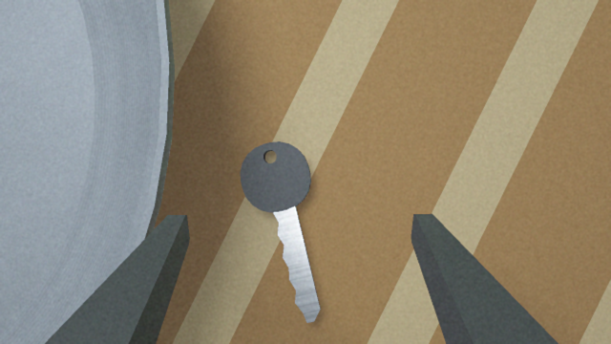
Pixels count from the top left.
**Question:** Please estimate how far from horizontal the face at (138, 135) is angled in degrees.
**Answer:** 31

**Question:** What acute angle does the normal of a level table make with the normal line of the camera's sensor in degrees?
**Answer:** 7

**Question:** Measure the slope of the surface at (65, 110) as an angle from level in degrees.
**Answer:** 0

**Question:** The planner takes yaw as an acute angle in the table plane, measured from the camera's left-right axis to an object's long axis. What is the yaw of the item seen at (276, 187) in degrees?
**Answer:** 85

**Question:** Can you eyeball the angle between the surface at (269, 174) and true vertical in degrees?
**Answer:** 90

